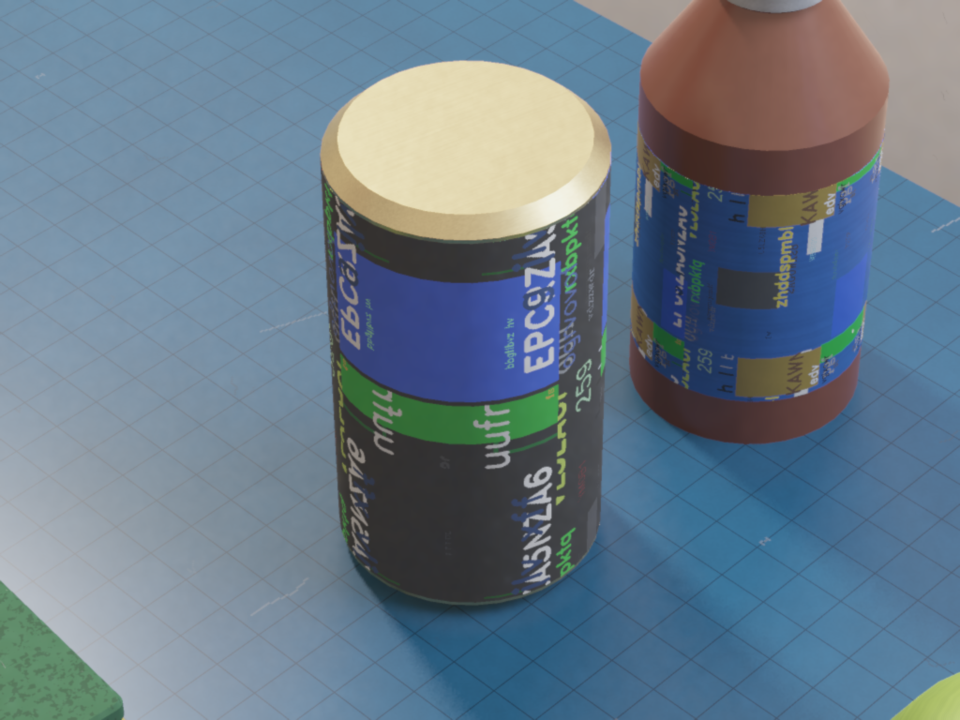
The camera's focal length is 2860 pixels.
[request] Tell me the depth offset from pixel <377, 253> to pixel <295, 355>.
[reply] Approx. 14.1 cm.
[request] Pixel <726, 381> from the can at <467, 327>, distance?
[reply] Approx. 11.6 cm.
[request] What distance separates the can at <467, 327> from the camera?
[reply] Approx. 63.9 cm.
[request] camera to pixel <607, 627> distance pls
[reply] Approx. 69.7 cm.
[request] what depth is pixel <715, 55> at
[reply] Approx. 68.5 cm.
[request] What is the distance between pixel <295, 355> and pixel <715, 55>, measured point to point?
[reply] Approx. 15.6 cm.
